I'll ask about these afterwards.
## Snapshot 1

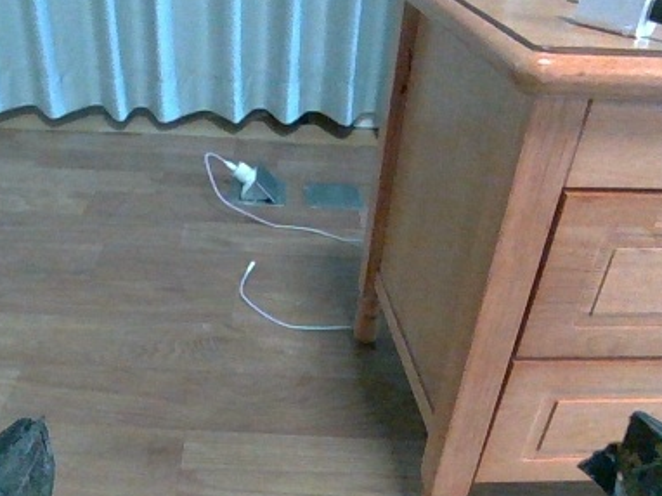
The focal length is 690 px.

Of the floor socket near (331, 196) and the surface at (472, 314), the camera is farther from the floor socket near (331, 196).
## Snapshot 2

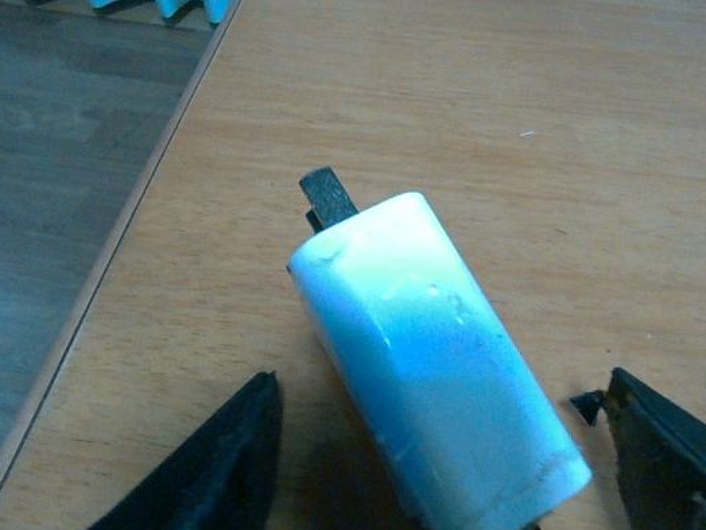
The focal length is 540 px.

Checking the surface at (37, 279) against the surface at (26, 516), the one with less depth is the surface at (26, 516).
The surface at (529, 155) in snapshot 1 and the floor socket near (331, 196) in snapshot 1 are 1005 mm apart.
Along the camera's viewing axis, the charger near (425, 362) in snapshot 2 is 81 mm out.
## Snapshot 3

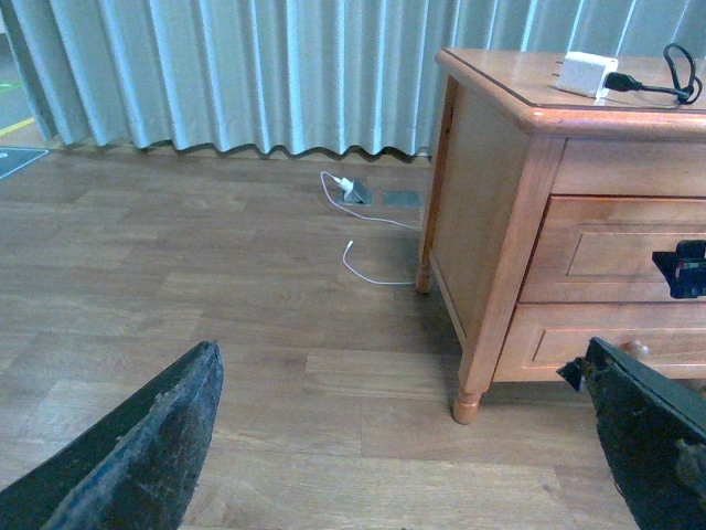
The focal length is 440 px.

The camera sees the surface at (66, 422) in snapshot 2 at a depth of 106 mm.
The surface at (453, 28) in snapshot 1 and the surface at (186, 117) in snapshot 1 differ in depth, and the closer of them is the surface at (453, 28) in snapshot 1.
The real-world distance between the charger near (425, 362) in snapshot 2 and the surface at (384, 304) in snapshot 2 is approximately 12 mm.
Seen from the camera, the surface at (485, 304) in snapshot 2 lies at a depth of 89 mm.
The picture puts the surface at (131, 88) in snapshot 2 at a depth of 1093 mm.
